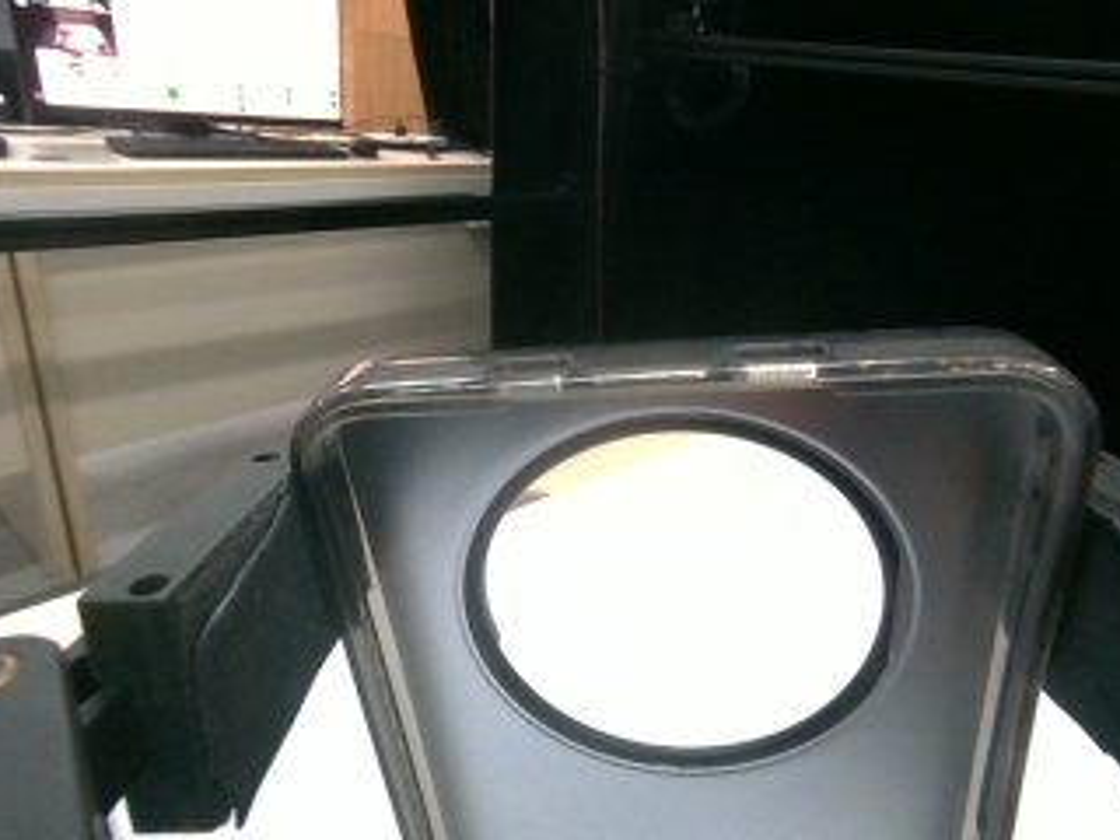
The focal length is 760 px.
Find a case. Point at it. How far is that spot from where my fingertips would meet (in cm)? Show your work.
Where the fingertips would meet: at (656, 469), depth ≈ 11.4 cm
Case: at (939, 421), depth ≈ 7.4 cm
Ahead = object depth - fingertip depth = 7.4 - 11.4 = -4.0 cm
Right of the fingertips ≈ 2.4 cm
Down from the fingertips ≈ -0.7 cm
Total distance = √(ahead² + right² + down²) = √((-4.0)² + 2.4² + (-0.7)²) = 4.7 cm
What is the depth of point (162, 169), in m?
1.261
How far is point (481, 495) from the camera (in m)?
0.080
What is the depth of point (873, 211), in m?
1.295
